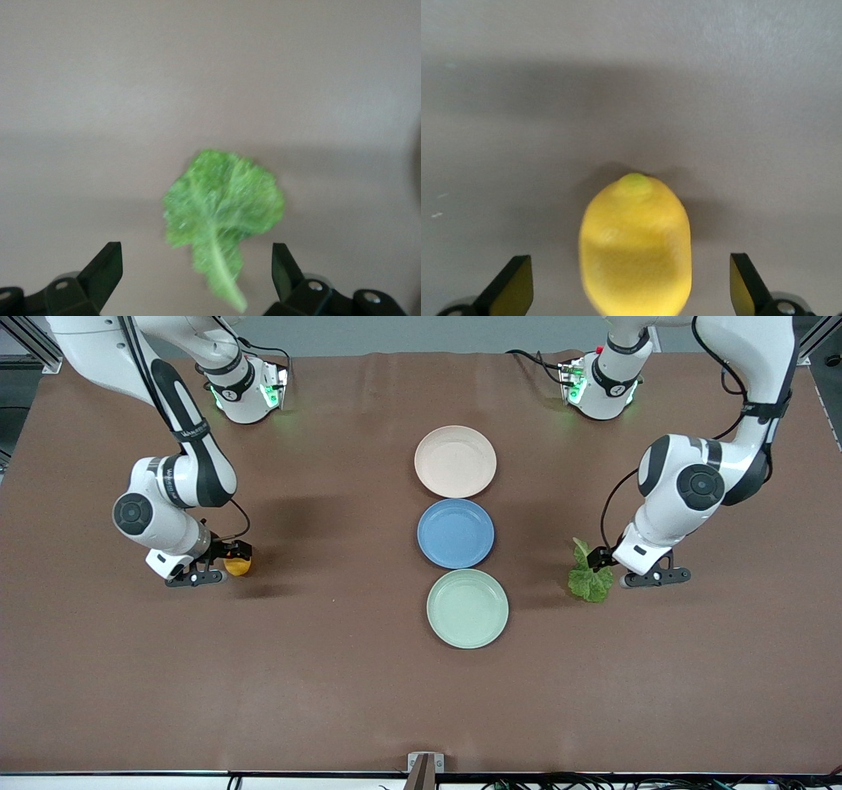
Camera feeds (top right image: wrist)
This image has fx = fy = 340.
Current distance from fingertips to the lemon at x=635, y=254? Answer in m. 0.004 m
